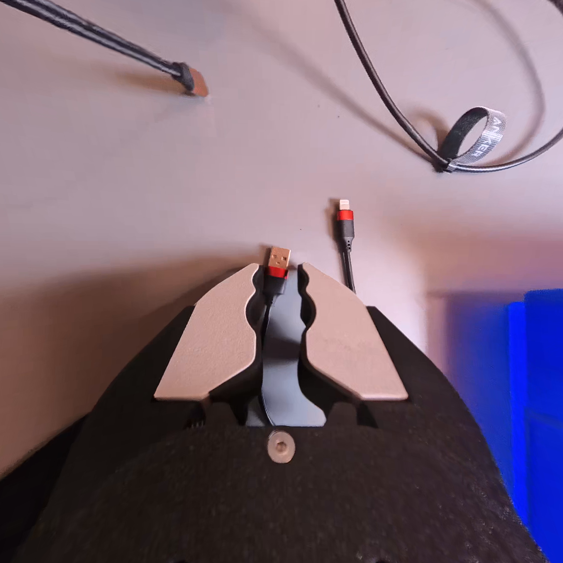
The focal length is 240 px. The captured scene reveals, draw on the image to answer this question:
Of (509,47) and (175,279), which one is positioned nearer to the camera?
(175,279)

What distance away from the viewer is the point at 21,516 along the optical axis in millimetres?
113

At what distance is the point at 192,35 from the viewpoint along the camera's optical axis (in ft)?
0.49

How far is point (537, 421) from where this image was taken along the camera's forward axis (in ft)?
0.40

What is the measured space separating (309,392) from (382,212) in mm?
128

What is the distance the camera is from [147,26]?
148 millimetres

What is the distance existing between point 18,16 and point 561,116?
36.0 centimetres

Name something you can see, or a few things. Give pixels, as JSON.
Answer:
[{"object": "strap", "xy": [475, 137]}]

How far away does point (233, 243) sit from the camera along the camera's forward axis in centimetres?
14.8

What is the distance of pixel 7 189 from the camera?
5.44 inches

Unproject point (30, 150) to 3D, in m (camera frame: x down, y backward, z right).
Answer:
(-0.078, -0.140, -0.149)

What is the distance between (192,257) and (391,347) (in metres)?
0.12

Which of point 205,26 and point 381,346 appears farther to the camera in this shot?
point 205,26

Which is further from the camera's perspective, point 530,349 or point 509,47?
point 509,47

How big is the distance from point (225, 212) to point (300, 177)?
53 mm

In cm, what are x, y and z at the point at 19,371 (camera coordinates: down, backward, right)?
(5.2, -13.5, -15.0)

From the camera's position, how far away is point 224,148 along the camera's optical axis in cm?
14.9

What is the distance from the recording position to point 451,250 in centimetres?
15.8
